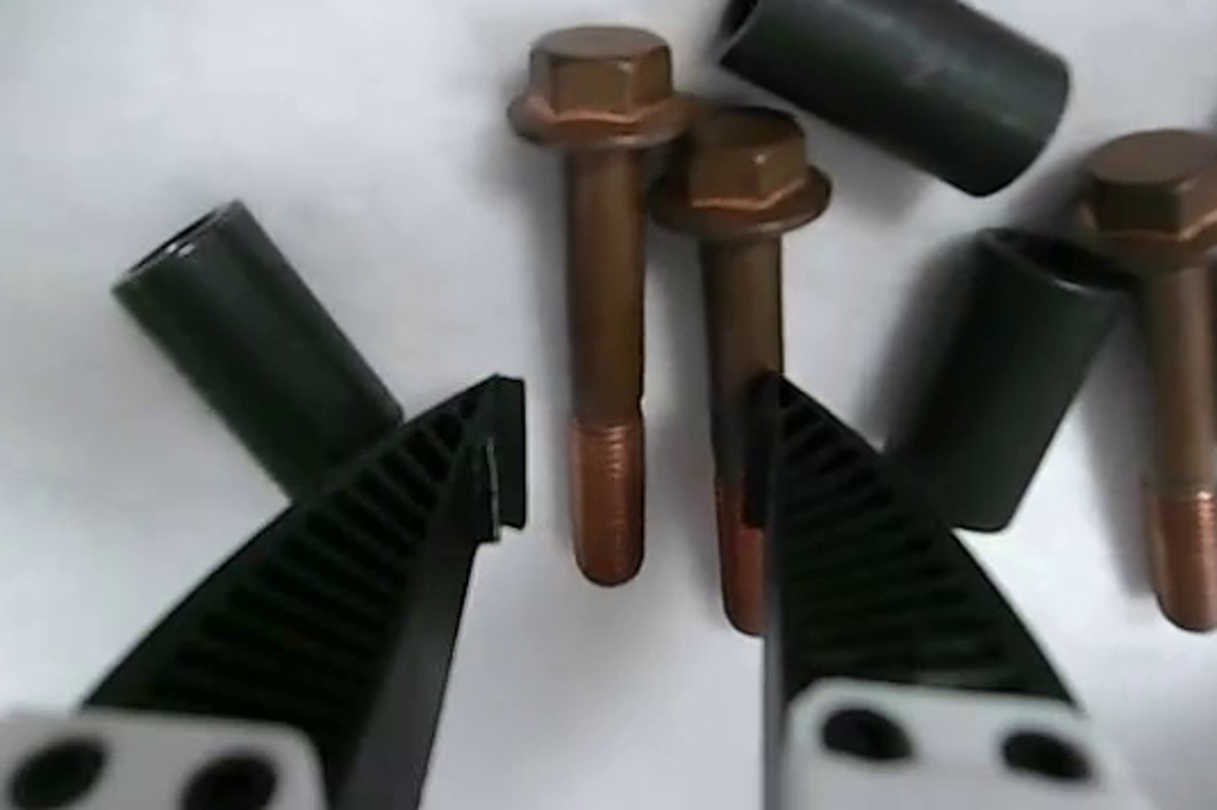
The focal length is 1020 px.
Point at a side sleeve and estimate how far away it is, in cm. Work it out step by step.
Location: (1008, 367)
Endpoints: (938, 348), (1066, 412)
Size in pixels = √((1066 - 938)² + (412 - 348)²) = 143 px
Physical size ≈ 1.6 cm
Depth = focal length × physical size / size in pixels = 1020 × 1.6 / 143 = 11.4 cm
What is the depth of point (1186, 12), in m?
0.120
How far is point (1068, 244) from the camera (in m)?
0.124
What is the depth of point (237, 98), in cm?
12.4
